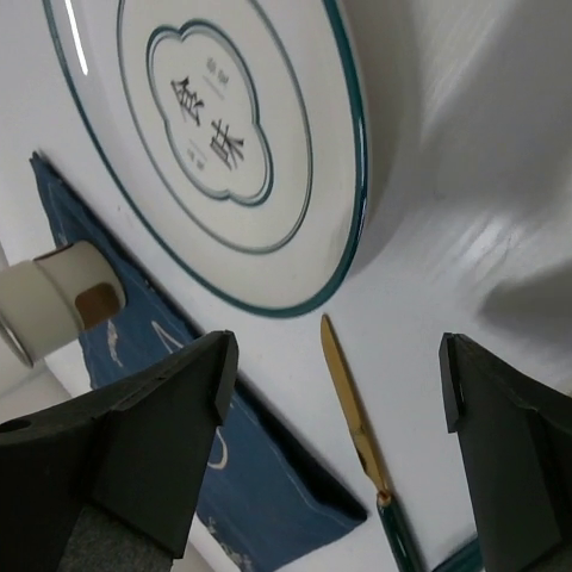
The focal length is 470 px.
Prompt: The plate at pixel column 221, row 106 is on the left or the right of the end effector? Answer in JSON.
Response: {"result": "left"}

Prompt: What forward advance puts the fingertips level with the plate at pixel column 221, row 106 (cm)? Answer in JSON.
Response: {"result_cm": 8.7}

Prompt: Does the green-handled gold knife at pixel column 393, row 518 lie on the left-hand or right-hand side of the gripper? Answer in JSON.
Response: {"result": "right"}

